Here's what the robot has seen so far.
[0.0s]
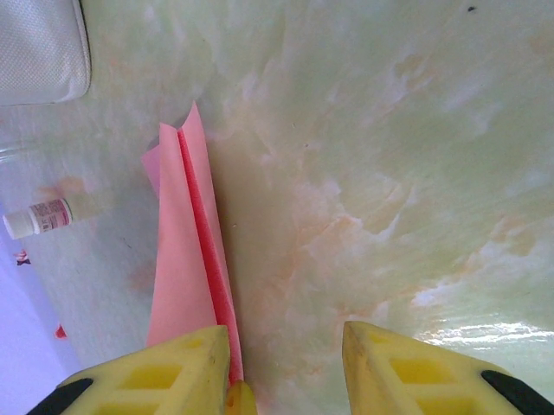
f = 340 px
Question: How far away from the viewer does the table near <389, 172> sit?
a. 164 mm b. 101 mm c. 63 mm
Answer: b

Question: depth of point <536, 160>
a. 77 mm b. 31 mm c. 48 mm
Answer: a

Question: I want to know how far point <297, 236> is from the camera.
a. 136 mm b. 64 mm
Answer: a

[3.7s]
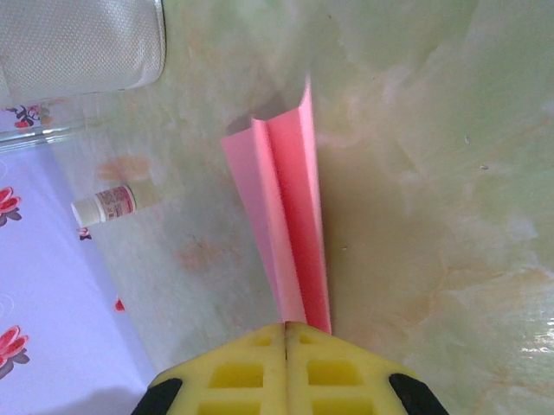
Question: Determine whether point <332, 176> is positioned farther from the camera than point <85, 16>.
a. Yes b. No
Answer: b

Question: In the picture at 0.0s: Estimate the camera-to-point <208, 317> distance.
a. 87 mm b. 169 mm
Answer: b

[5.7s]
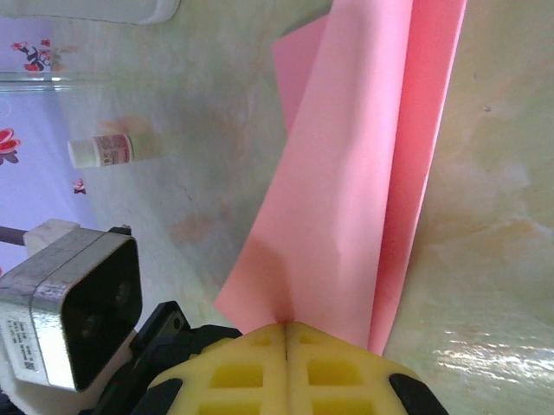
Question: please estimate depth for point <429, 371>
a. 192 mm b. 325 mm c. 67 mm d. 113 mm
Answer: d

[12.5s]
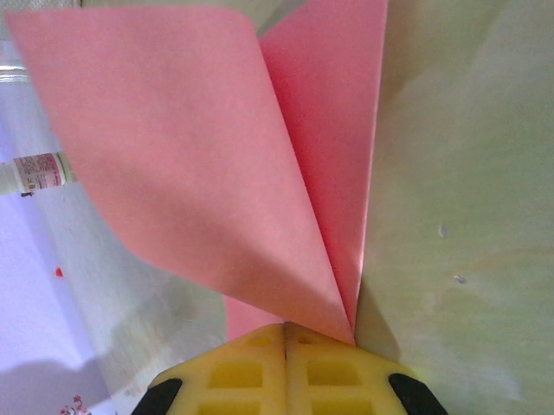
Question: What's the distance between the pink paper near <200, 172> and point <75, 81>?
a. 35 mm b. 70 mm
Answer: a

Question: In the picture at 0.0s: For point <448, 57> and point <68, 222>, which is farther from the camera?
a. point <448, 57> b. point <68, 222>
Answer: b

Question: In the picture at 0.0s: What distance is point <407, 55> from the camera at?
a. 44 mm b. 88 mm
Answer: b

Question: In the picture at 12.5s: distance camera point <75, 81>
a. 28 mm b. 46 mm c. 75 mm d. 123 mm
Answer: c

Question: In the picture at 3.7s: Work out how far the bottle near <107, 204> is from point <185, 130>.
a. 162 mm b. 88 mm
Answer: a

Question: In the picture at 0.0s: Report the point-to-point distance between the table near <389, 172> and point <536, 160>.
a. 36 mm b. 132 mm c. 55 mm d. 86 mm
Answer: a

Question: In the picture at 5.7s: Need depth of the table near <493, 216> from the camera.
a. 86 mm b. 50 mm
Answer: a

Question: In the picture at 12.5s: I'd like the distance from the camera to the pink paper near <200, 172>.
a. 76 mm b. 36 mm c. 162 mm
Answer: a

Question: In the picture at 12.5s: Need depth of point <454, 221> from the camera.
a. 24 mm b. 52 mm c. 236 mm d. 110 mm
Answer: b

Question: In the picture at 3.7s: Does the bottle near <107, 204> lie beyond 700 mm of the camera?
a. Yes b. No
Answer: b

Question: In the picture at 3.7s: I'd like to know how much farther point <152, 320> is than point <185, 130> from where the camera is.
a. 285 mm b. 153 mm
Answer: a

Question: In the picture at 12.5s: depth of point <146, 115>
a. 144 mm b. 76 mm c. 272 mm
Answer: b

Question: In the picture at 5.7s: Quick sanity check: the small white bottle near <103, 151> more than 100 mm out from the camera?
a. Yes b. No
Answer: a

